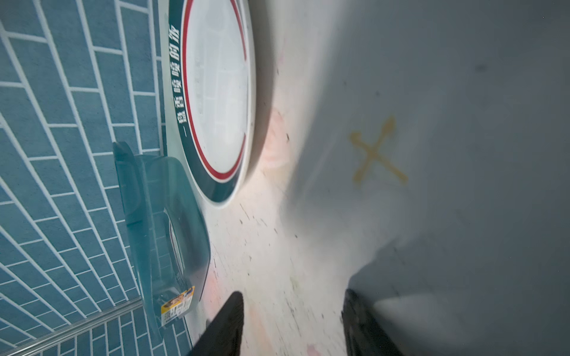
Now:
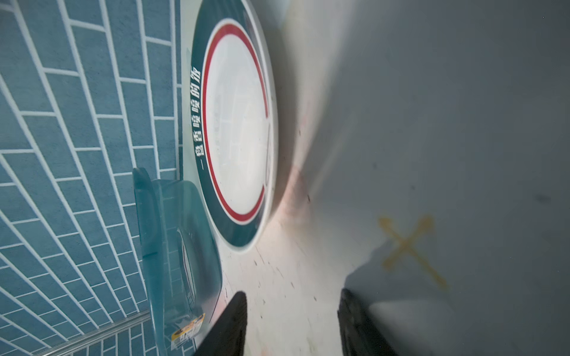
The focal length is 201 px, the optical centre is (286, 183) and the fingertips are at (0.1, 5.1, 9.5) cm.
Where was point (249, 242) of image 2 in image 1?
[230, 194]
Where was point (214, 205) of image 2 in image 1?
[197, 169]
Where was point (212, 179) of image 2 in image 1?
[196, 145]
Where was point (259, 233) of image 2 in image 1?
[240, 183]
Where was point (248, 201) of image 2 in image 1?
[230, 159]
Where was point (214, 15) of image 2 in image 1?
out of view
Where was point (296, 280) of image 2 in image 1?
[278, 224]
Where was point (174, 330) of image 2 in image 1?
[163, 303]
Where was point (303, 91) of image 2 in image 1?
[279, 26]
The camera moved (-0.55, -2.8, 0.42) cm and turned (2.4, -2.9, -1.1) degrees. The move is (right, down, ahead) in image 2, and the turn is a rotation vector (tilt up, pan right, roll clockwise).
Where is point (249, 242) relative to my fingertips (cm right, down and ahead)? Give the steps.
Same point in image 1: (230, 194)
Lens distortion: small
With the camera's turn undone = (230, 194) rotated by (-2.4, 2.9, 1.1) degrees = (240, 201)
Disparity in y = 201 - 242 = -41 px
Pixels from centre = 201 - 183 = 18 px
Depth = (focal length × move down - pixels from centre × move ahead) / disparity = (201 × (-2.8) - 18 × 0.42) / (-41) = (-562.8 - 7.56) / (-41) = -570.36 / (-41) = 13.9 cm
Right of the camera ≈ -2.6 cm
Down from the camera ≈ 3.8 cm
From the fingertips = (right, down, depth) - fingertips = (-2.6, 3.8, 13.9) - (0.1, 5.1, 9.5) = (-2.7, -1.3, 4.4) cm
Between the fingers? no
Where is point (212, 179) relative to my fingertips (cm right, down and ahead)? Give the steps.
Same point in image 1: (196, 145)
Lens distortion: small, but non-square pixels can throw off triangulation
Estimated depth ≈ 22.4 cm
Right of the camera = (x - centre x) × depth / focal length = (212 - 286) × 22.4 / 201 = -8.2 cm
Down from the camera = (y - centre y) × depth / focal length = (179 - 183) × 22.4 / 201 = -0.4 cm
From the fingertips = (right, down, depth) - fingertips = (-8.2, -0.4, 22.4) - (0.1, 5.1, 9.5) = (-8.3, -5.5, 12.9) cm
Between the fingers? no
